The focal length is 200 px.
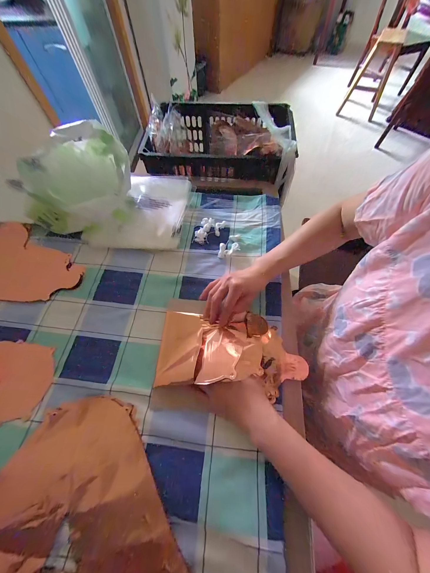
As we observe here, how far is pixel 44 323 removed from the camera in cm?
38.6

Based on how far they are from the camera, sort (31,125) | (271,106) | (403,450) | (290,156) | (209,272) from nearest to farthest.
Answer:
(403,450)
(209,272)
(290,156)
(271,106)
(31,125)

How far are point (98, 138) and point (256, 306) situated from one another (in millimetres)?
526

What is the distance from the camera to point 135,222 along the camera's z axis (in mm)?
476

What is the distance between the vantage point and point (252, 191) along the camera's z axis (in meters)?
0.627

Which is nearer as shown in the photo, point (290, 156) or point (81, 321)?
point (81, 321)

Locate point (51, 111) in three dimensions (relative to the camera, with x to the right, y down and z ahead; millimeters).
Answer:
(-834, -891, 1027)

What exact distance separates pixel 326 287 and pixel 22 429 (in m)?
0.654

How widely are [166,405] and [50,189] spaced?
47.1cm

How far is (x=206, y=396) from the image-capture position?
1.058 feet

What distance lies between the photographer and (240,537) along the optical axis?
24.7cm

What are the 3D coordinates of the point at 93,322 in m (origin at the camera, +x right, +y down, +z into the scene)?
(-0.237, 0.070, 0.393)

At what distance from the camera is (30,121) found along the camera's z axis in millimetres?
1021

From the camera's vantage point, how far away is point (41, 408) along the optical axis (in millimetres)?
320

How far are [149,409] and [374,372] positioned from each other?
1.062 ft

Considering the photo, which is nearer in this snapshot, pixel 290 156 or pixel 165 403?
pixel 165 403

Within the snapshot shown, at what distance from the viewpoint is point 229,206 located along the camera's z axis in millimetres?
534

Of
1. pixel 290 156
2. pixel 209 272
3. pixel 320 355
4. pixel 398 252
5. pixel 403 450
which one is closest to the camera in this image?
pixel 403 450

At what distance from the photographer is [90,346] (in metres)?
0.369

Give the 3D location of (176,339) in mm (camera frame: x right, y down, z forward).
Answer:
(-70, 97, 368)

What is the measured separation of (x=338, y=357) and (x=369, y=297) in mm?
108

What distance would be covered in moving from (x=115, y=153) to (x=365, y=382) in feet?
2.103
